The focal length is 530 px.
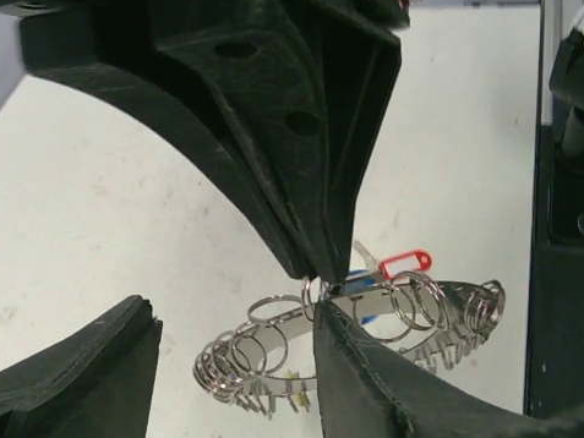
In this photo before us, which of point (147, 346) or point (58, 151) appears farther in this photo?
point (58, 151)

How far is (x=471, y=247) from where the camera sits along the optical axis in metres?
0.491

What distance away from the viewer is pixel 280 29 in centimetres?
9.0

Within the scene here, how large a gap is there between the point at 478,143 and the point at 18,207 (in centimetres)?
53.1

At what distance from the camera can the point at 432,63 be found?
646 millimetres

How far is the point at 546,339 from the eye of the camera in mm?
430

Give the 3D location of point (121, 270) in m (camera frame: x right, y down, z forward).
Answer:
(-0.179, 0.055, 0.541)

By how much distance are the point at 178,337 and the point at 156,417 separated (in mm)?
76

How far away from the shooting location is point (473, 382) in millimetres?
420

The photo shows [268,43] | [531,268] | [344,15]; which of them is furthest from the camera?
[531,268]

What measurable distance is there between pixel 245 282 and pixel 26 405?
442mm

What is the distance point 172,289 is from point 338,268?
37.1 centimetres

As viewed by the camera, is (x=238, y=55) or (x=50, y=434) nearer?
(x=50, y=434)

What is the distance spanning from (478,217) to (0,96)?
2.302 ft

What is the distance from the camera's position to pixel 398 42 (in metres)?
0.163

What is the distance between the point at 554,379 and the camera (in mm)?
411

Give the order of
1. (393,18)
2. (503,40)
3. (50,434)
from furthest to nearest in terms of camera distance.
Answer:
(503,40) > (393,18) > (50,434)

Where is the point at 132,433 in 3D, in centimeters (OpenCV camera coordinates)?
(-3.7, 5.0, 11.8)

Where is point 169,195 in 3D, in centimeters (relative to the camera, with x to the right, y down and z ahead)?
(-13.9, -2.7, 59.2)

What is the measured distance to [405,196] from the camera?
537mm

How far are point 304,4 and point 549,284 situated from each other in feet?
1.398

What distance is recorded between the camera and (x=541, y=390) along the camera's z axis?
0.408 metres

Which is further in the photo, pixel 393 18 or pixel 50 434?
pixel 393 18
